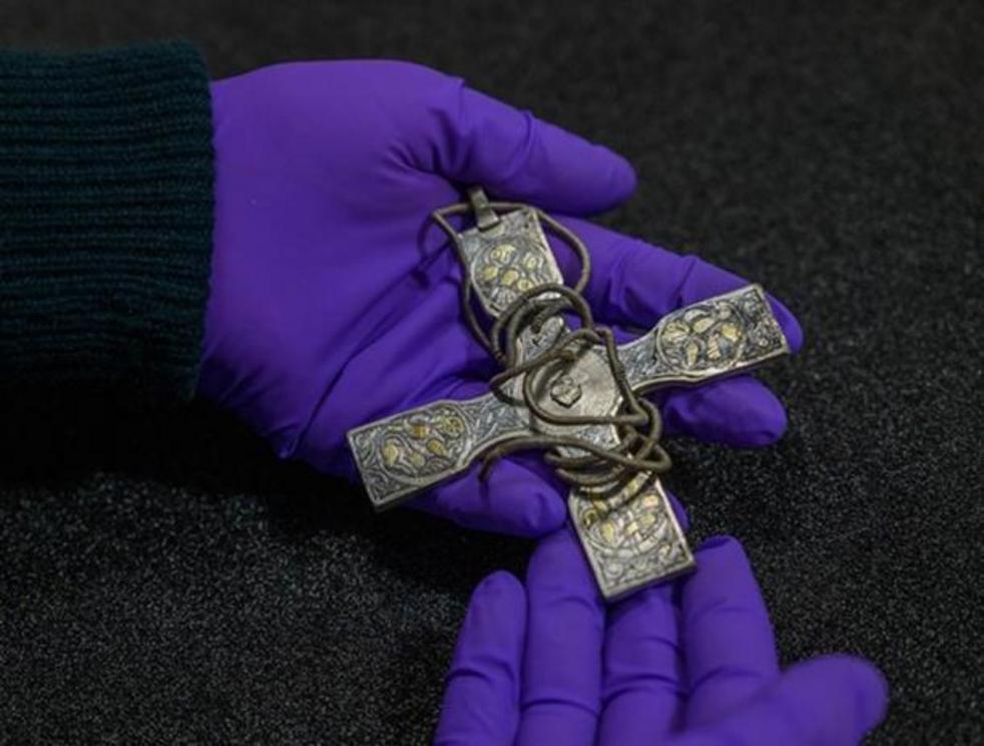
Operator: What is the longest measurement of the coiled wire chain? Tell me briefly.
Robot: The estimate for the length of the coiled wire chain is 82 millimetres.
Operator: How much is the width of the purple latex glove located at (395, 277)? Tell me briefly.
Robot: Width-wise, the purple latex glove located at (395, 277) comes in at 107 millimetres.
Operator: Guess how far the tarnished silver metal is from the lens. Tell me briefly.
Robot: Looking through the camera, the tarnished silver metal is about 489 millimetres away.
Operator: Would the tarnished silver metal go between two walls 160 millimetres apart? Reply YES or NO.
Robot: YES
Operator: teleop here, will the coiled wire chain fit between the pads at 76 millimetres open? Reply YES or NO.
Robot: YES
